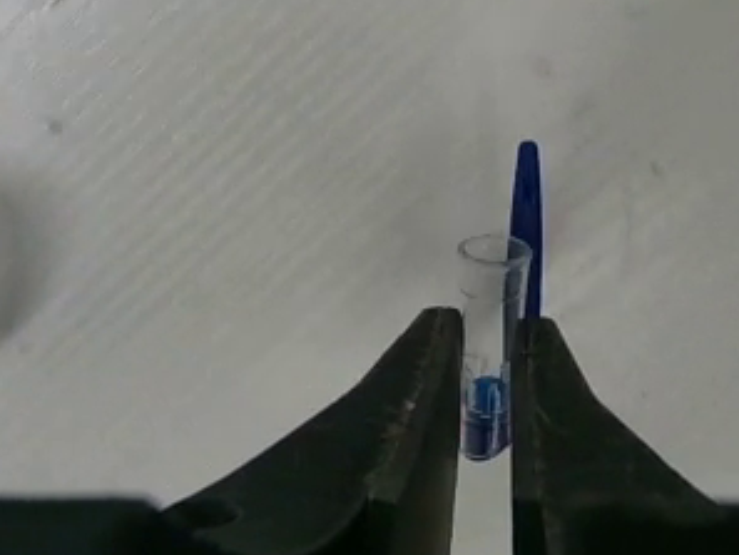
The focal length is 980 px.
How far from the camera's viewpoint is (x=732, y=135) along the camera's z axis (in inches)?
6.14

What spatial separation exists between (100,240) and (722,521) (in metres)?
0.144

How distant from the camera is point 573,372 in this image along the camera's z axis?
114 millimetres

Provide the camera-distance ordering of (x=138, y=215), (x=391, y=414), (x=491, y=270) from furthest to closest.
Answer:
1. (x=138, y=215)
2. (x=491, y=270)
3. (x=391, y=414)

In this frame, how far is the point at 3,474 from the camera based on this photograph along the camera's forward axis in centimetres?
18.3

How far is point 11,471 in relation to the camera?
18.2 cm

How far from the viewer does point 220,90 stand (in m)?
0.155

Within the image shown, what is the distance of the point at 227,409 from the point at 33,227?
0.145 feet

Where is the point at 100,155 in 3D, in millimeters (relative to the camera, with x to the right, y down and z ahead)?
(-41, -19, 159)

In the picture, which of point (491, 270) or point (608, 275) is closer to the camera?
point (491, 270)

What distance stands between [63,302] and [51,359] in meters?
0.011

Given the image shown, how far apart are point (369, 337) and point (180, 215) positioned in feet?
0.123

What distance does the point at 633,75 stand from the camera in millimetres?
153

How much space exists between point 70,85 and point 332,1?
0.042 metres

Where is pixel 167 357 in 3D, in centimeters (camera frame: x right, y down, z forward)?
(-3.4, 1.3, 17.3)

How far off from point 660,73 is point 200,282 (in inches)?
3.29

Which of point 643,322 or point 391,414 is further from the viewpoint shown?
point 643,322

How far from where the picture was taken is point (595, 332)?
0.561ft

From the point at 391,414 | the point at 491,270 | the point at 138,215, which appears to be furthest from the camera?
the point at 138,215

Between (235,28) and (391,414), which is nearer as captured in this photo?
(391,414)

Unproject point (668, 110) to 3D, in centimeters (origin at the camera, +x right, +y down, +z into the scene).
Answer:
(4.9, -2.8, 15.5)

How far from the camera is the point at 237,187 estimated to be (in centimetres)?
16.1

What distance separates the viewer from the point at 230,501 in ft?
0.265
